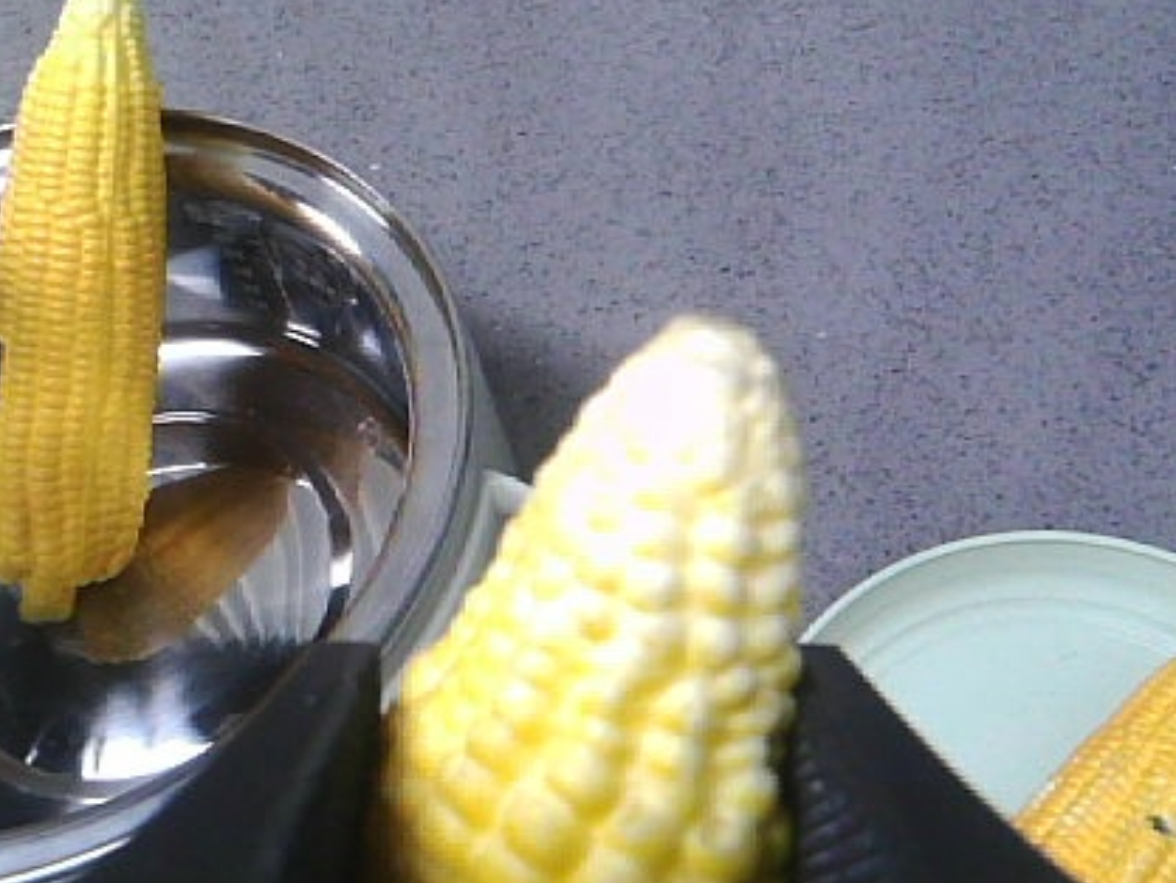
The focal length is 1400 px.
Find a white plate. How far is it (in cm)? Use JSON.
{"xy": [1005, 641], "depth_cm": 43.9}
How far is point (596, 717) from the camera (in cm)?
9.9
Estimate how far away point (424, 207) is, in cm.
57.9
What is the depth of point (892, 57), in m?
0.60
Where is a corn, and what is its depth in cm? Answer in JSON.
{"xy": [576, 836], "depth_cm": 9.7}
